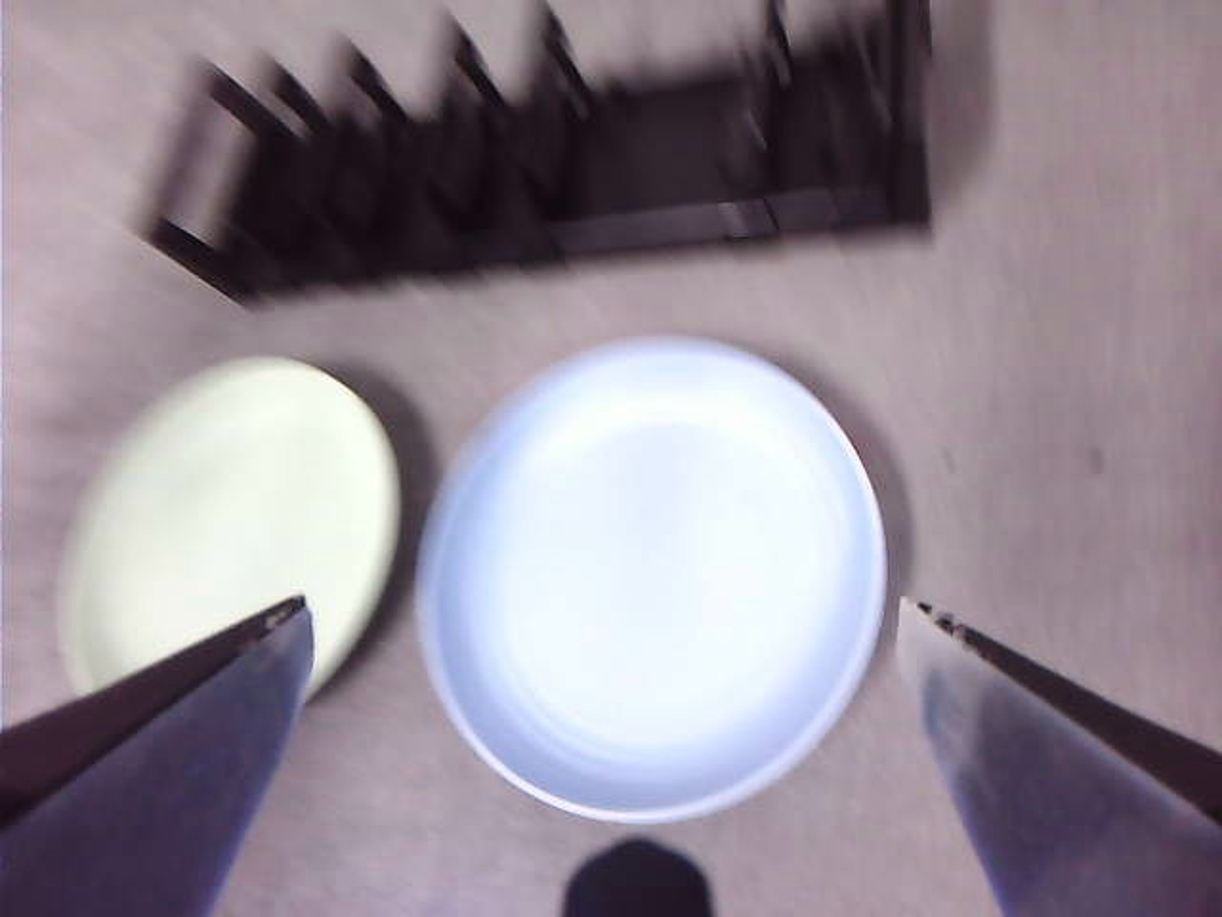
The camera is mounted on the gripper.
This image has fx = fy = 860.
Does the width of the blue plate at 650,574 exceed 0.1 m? yep
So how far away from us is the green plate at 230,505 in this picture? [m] 0.476
